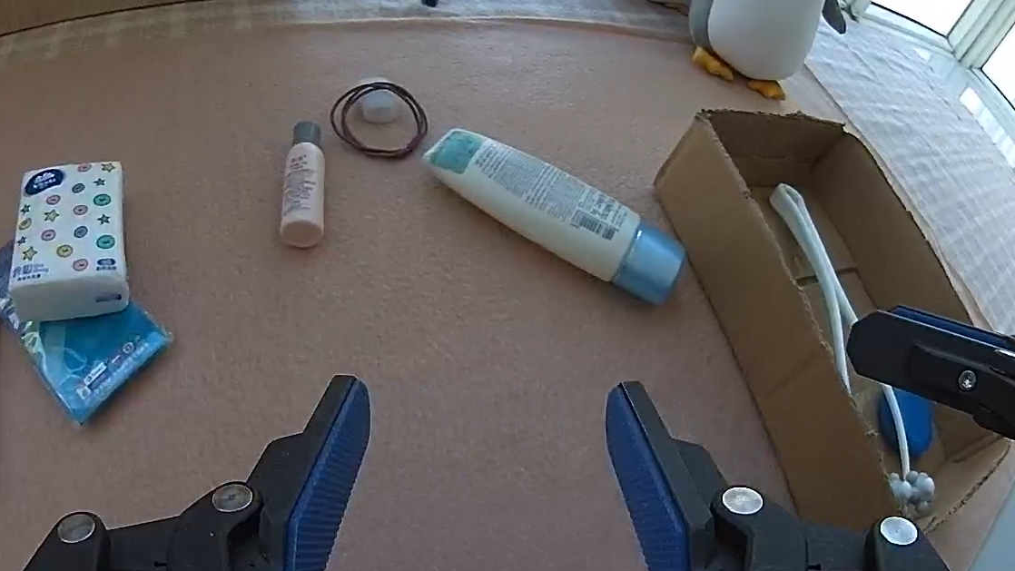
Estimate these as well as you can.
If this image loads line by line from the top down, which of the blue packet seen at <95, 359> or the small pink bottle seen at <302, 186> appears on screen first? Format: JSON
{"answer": "the small pink bottle"}
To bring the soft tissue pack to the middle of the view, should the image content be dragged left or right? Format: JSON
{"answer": "right"}
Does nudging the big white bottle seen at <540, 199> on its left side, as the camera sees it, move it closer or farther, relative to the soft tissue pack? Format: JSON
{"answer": "farther"}
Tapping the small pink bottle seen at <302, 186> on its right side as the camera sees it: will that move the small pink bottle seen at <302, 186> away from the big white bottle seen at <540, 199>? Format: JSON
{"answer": "yes"}
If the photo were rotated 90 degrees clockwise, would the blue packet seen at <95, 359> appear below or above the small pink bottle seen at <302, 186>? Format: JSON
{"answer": "above"}
